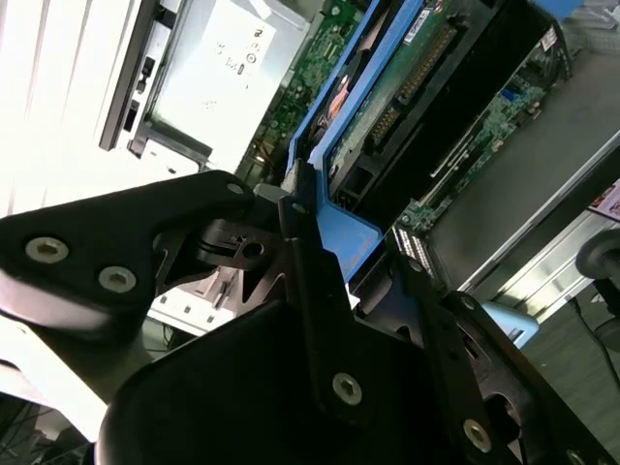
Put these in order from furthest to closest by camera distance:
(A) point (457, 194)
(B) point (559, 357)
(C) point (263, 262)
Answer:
(B) point (559, 357) > (A) point (457, 194) > (C) point (263, 262)

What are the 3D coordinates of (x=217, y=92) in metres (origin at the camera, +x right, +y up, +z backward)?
(-0.068, 0.102, -0.284)

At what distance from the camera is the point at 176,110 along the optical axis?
0.29 m

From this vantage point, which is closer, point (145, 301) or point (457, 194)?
point (145, 301)

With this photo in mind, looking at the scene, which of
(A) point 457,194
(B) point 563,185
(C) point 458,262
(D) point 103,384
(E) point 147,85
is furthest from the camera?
(A) point 457,194

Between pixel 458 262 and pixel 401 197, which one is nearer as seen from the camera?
pixel 401 197

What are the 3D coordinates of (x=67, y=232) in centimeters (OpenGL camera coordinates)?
(-4.5, 0.0, -7.1)

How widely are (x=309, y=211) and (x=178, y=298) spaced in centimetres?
53.8

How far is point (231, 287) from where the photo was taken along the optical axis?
1.836 feet

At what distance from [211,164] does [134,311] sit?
0.857 ft

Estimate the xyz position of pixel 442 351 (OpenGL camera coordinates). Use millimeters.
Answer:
(30, -27, -86)

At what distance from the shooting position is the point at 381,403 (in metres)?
0.07

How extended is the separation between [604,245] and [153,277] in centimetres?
62.1

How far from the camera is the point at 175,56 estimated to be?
271 mm

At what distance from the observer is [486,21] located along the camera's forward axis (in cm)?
10.8

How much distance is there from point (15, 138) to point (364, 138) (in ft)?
1.71

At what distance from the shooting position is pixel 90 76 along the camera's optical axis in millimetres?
431

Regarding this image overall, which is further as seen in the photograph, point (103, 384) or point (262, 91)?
point (262, 91)

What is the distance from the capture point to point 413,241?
47.7 cm

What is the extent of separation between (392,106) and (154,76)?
21.3cm

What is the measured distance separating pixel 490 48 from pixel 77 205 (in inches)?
4.53

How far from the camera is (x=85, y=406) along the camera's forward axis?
0.06 metres

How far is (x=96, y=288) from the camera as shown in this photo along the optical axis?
65 millimetres
